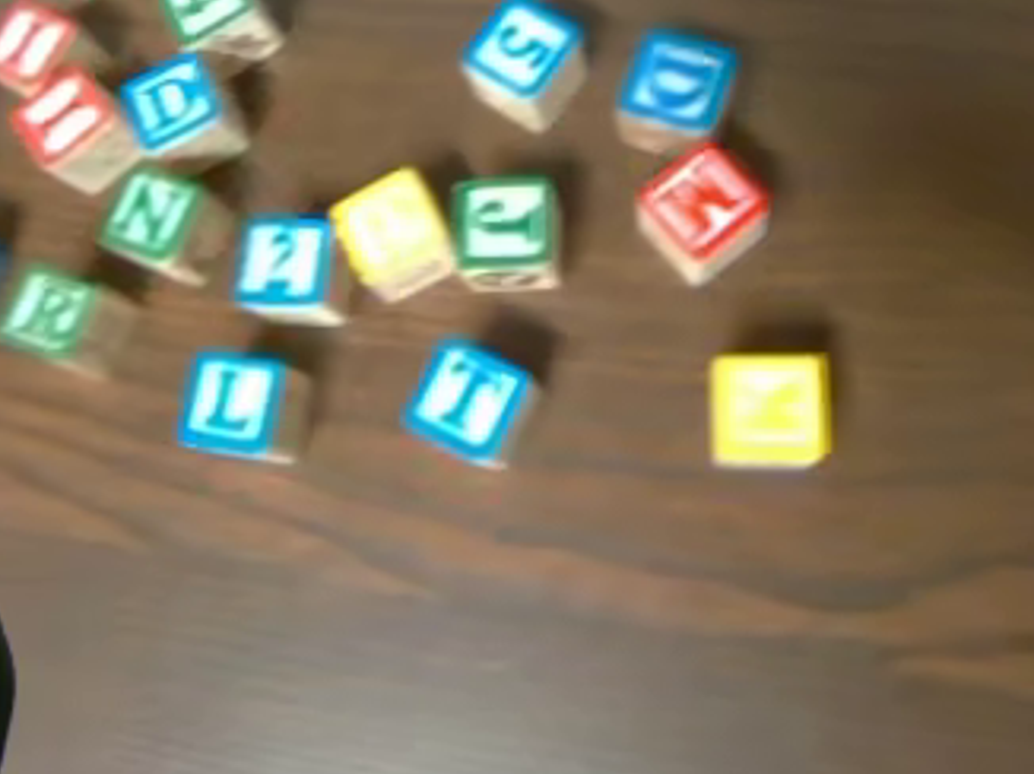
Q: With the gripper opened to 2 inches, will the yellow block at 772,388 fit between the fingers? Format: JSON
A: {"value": true}
